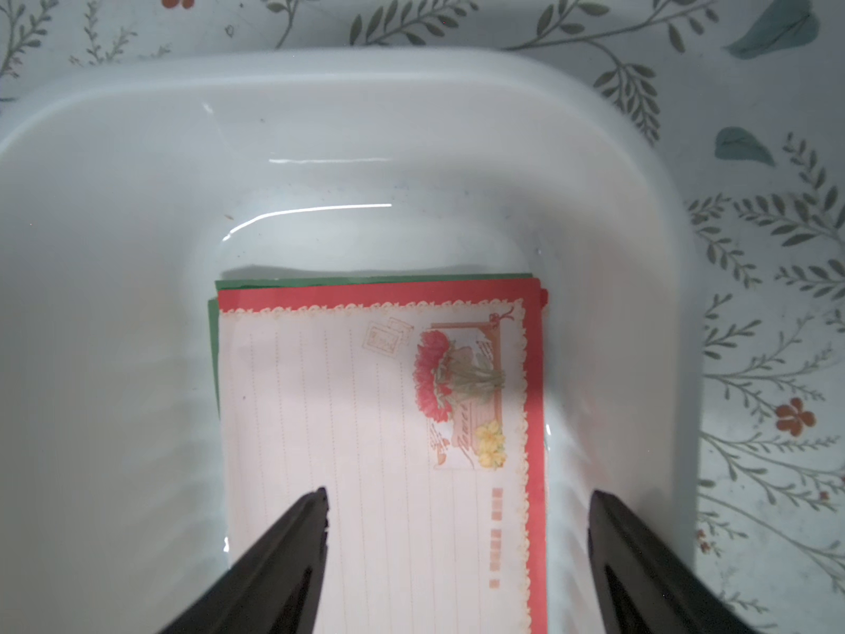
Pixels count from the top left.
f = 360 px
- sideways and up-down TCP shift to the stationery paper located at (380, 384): 3.2 centimeters left, 0.5 centimeters up.
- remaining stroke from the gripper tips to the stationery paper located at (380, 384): 4.6 centimeters.
